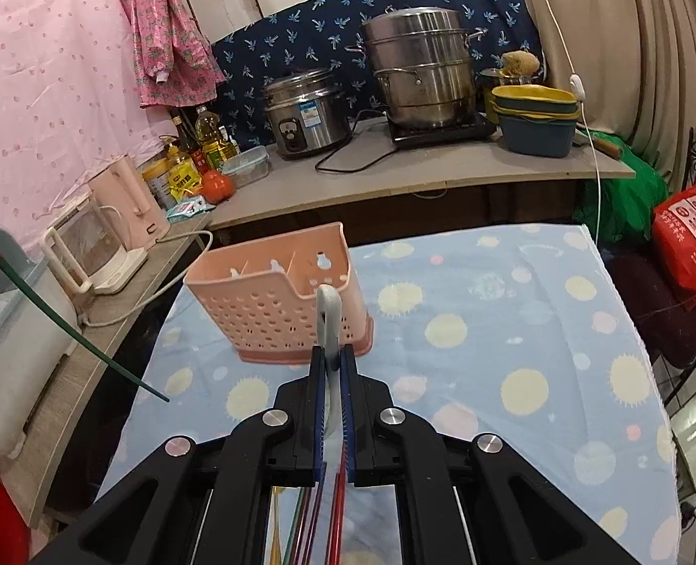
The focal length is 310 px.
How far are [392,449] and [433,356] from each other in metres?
0.282

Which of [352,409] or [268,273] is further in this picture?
[268,273]

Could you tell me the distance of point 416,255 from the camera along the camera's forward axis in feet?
1.546

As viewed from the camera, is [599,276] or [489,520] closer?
[489,520]

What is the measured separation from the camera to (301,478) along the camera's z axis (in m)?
0.064

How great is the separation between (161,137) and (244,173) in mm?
484

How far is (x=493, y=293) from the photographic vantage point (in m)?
0.377

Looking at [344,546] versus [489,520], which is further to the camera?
[344,546]

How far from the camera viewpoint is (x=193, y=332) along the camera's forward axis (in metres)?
0.484

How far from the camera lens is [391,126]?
79.9 centimetres

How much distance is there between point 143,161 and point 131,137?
11.0 cm

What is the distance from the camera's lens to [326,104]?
0.808 meters

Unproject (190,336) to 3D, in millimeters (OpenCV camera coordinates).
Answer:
(-263, 92, 476)

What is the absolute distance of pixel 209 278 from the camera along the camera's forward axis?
371 millimetres

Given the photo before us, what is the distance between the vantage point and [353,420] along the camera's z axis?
79mm

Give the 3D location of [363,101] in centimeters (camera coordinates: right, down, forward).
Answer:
(6.7, -67.8, 103.6)

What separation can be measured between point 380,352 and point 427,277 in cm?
13.6

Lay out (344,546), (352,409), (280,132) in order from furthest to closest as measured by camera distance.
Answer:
(280,132) → (344,546) → (352,409)

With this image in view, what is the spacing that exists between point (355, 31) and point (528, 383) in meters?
1.116

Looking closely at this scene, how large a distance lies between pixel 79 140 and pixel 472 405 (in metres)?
1.141

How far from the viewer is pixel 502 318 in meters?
0.343

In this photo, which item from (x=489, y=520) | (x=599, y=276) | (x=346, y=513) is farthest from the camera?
(x=599, y=276)

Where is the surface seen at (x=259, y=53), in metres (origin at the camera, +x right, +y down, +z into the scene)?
(-0.314, -0.847, 0.895)
